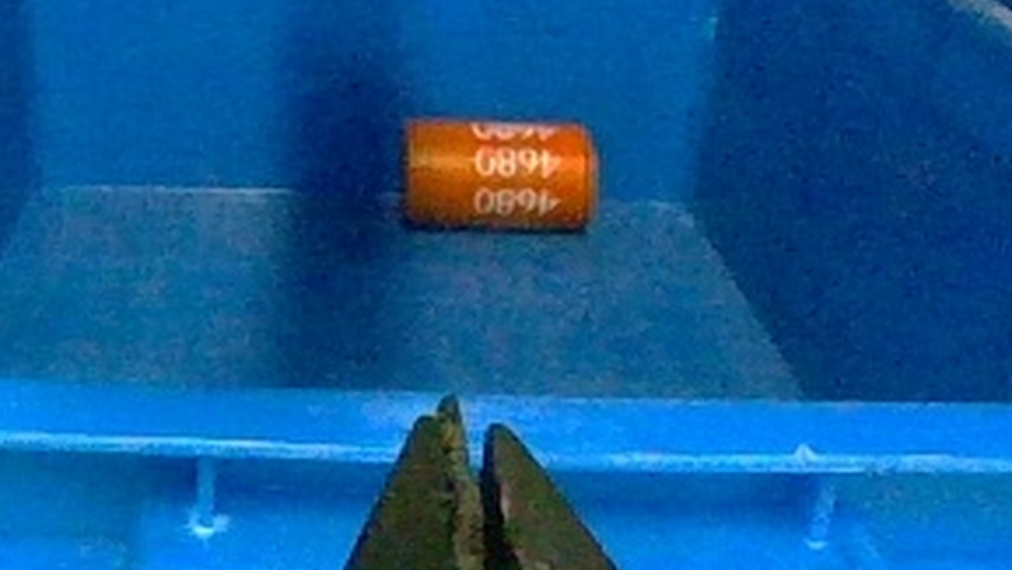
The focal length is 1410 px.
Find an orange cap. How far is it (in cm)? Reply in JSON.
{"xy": [502, 176], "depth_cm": 58.1}
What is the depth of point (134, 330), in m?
0.532
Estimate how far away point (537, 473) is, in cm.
9.4
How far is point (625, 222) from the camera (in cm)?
61.2
